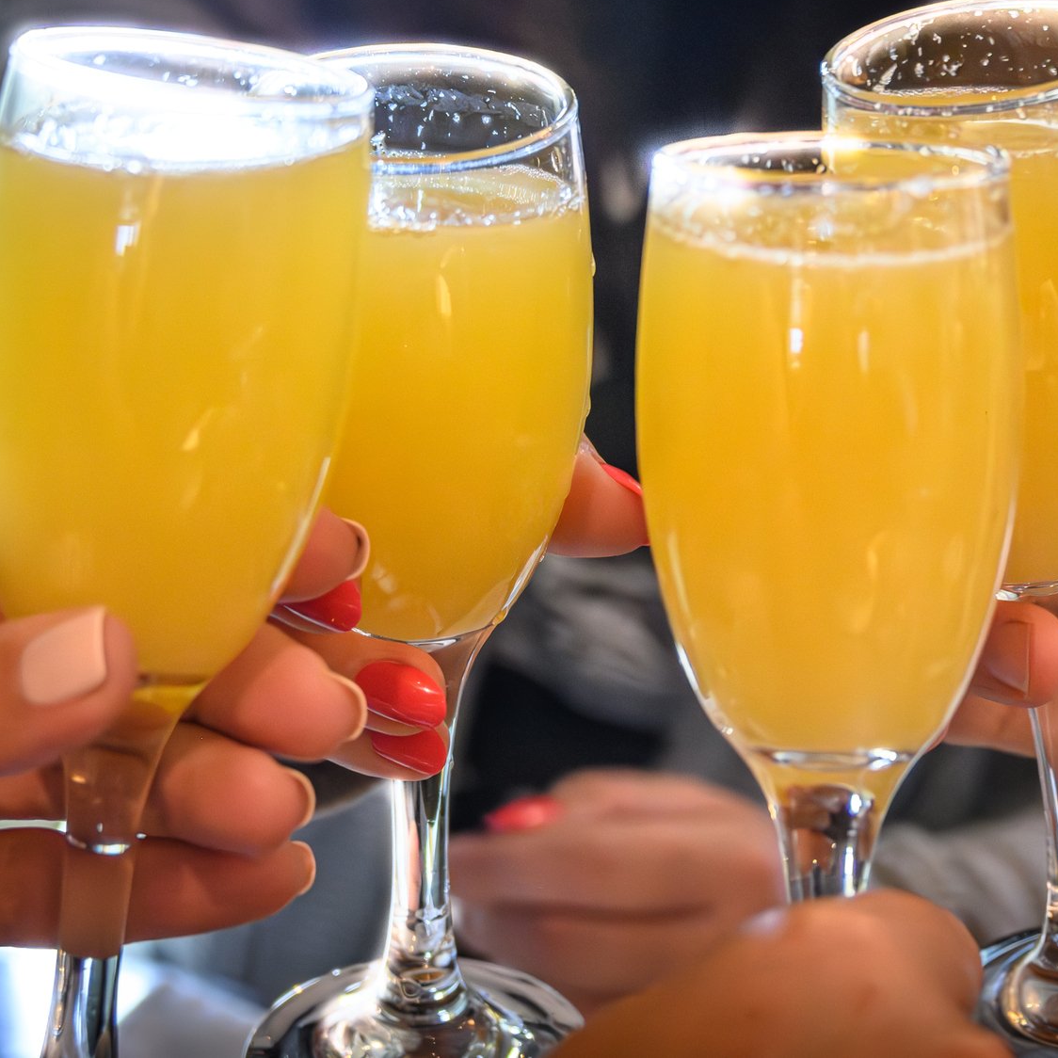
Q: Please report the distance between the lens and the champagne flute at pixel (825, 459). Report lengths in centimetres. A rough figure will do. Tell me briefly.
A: About 38 centimeters.
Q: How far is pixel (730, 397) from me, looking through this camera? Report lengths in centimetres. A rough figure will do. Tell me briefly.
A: Around 39 centimeters.
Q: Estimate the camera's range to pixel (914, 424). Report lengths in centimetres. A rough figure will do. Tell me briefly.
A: Roughly 38 centimeters from the viewpoint.
